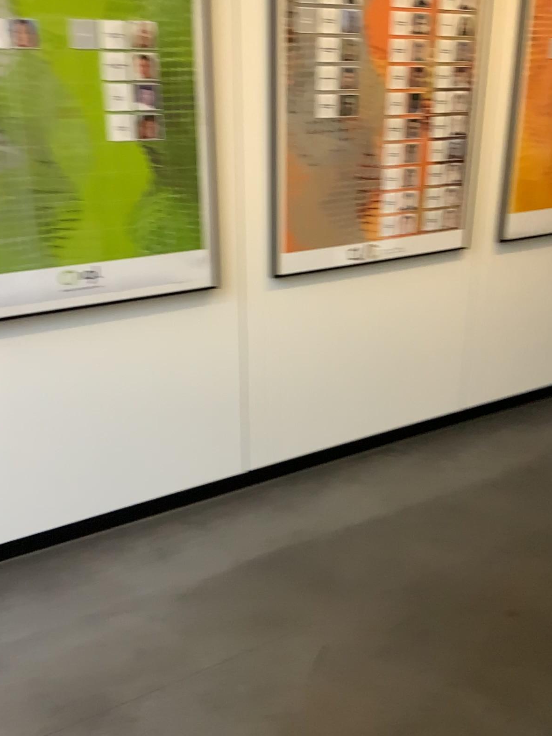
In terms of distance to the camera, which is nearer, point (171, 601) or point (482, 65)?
point (171, 601)

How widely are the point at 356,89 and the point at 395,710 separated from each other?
6.38ft

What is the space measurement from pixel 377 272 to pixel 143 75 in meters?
1.18

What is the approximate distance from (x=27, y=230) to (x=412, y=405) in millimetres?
1787

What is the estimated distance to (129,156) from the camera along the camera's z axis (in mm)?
2247

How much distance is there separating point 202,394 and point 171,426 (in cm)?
16

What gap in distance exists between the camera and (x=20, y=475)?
2452 mm

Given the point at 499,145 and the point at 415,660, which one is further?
the point at 499,145

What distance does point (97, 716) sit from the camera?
1.93 meters

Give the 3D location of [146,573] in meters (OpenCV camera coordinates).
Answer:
(-0.42, 0.67, 2.46)

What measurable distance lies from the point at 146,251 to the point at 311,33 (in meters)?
0.90

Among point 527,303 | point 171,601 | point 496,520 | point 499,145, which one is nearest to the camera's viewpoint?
point 171,601

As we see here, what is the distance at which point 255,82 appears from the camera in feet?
7.87

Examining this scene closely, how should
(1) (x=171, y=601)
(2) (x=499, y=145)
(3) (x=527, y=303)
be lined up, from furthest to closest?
1. (3) (x=527, y=303)
2. (2) (x=499, y=145)
3. (1) (x=171, y=601)

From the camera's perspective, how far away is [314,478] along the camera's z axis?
9.91ft

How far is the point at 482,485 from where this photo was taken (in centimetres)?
296

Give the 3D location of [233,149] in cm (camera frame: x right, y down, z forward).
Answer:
(-14, -72, 244)

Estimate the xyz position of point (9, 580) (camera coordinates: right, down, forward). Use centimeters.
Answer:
(-86, 68, 243)

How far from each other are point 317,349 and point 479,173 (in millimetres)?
971

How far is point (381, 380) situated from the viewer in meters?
3.10

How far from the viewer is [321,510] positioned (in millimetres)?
2819

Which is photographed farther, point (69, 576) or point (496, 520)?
point (496, 520)

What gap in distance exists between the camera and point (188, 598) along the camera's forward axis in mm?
2351
